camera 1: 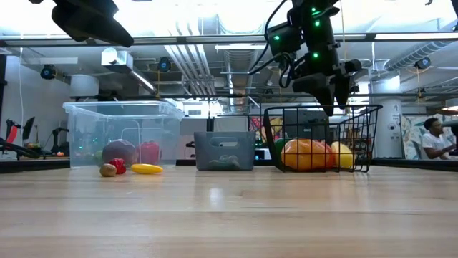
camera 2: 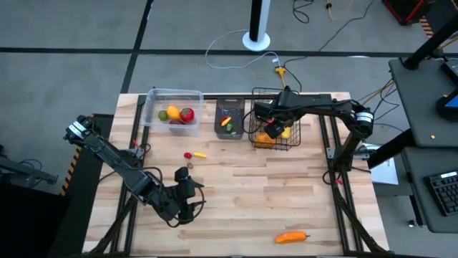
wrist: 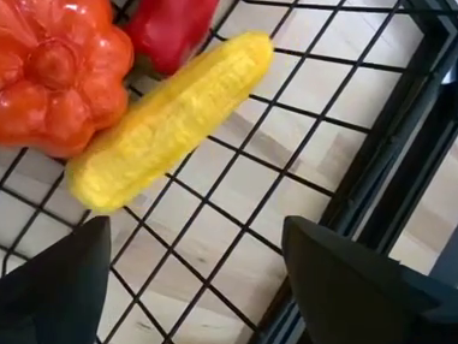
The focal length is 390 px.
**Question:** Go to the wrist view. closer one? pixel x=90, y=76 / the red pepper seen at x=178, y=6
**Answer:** Pixel x=90, y=76

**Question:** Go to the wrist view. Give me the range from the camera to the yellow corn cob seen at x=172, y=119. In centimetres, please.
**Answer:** 18.0cm

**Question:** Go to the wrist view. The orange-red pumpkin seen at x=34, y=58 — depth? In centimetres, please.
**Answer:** 13.5cm

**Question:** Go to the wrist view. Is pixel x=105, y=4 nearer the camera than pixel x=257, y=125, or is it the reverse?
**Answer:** Pixel x=105, y=4

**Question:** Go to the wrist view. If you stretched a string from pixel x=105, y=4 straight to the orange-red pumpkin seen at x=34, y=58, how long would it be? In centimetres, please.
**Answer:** 3.7cm

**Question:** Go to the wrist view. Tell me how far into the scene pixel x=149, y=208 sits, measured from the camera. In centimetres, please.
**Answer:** 23.7cm

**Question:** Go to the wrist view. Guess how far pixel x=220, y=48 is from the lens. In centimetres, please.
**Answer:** 18.6cm

